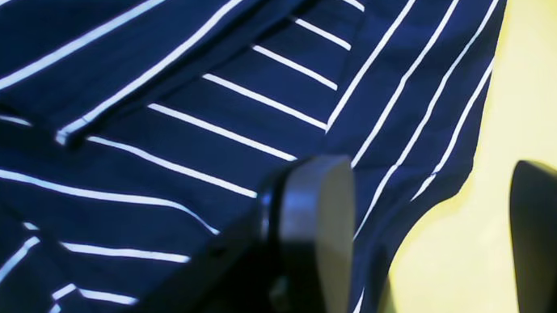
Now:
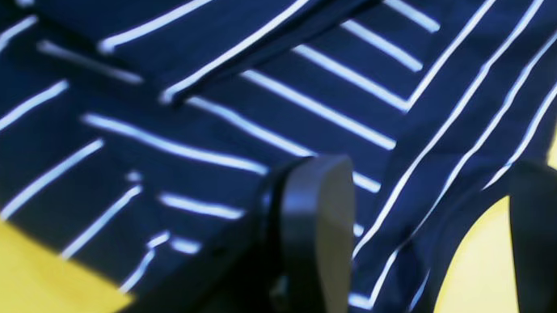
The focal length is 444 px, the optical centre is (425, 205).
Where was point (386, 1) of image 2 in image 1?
[294, 23]
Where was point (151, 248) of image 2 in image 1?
[56, 301]
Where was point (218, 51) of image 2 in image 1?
[118, 85]
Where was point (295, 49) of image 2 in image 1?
[203, 78]
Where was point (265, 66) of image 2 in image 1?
[170, 99]
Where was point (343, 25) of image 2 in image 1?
[253, 50]
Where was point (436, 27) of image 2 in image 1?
[348, 45]
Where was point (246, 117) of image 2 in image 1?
[153, 152]
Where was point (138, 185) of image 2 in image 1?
[36, 234]
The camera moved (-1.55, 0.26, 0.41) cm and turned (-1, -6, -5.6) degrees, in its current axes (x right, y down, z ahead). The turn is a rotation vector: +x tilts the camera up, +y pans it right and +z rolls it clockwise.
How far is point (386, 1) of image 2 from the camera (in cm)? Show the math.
Same point in image 1: (294, 23)
Lens distortion: small
With the camera's turn undone = (294, 23) rotated by (1, 6, 5.6) degrees = (361, 9)
Parallax in x = 361 − 386 = -25 px
Pixels from centre = 361 − 425 = -64 px
Depth = (focal length × move right − pixels from centre × move ahead) ÷ parallax = (444 × (-1.55) − (-64) × 0.41) ÷ (-25) = (-688.2 − (-26.24)) ÷ (-25) = -661.96 ÷ (-25) = 26.5 cm
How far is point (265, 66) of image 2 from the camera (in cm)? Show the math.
Same point in image 1: (170, 99)
Lens distortion: small
With the camera's turn undone = (170, 99) rotated by (1, 6, 5.6) degrees = (239, 75)
Parallax in x = 239 − 265 = -26 px
Pixels from centre = 239 − 425 = -186 px
Depth = (focal length × move right − pixels from centre × move ahead) ÷ parallax = (444 × (-1.55) − (-186) × 0.41) ÷ (-26) = (-688.2 − (-76.26)) ÷ (-26) = -611.94 ÷ (-26) = 23.5 cm
